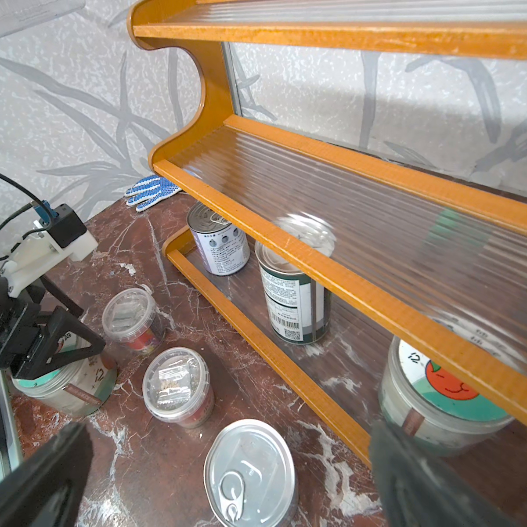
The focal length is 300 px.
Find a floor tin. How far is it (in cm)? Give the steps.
Location: (249, 469)
Edge pixels: (203, 472), (295, 472)
Size in pixels = 295 - 203 = 92 px
Real size ≈ 7.7 cm
Distance from the camera = focal length × real size / size in pixels = 300 × 7.7 / 92 = 25.1 cm
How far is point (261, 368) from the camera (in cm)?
36.0
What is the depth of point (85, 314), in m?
0.486
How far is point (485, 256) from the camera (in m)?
0.211
